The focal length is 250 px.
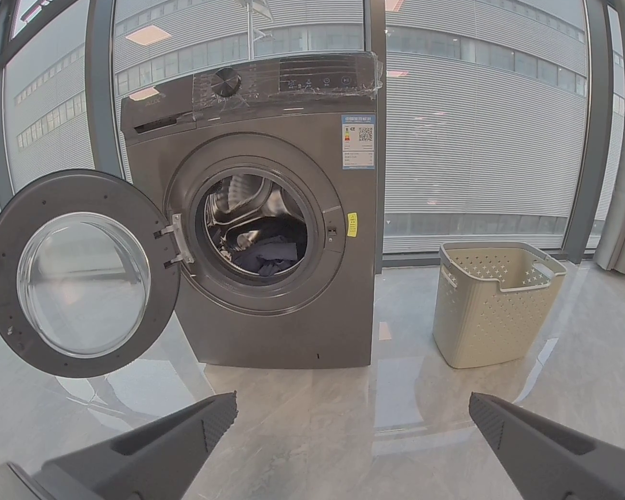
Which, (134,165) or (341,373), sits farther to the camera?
(341,373)

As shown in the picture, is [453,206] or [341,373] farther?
[453,206]

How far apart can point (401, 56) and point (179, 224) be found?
1140 millimetres

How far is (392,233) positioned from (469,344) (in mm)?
790

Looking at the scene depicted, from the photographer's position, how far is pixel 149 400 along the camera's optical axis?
2.169 ft

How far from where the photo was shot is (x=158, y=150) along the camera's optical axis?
1.709 ft

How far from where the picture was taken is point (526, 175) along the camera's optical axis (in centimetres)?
111.4

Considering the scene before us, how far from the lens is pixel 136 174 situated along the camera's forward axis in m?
0.549

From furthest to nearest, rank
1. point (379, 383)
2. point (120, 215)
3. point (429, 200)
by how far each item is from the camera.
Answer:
point (429, 200) > point (379, 383) > point (120, 215)

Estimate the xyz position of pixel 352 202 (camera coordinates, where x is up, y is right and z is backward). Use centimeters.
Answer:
(10.2, 8.4, -52.9)

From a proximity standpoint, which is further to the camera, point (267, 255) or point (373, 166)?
point (267, 255)

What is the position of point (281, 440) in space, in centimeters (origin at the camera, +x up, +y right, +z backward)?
(-48.3, -9.4, -54.0)

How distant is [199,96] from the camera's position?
1.513 ft

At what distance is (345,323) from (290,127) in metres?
0.499

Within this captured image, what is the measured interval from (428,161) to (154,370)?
1494 mm

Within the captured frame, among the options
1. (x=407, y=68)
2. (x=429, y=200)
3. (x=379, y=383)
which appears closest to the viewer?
(x=379, y=383)

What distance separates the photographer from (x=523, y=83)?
90.8 cm

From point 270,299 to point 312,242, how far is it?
197 millimetres

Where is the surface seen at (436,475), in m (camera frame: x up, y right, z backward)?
(-0.516, 0.268, -0.391)

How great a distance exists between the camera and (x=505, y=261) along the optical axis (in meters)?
0.741

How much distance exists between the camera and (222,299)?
67.0 cm

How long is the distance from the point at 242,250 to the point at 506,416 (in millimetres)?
746

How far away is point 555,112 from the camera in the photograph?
937mm
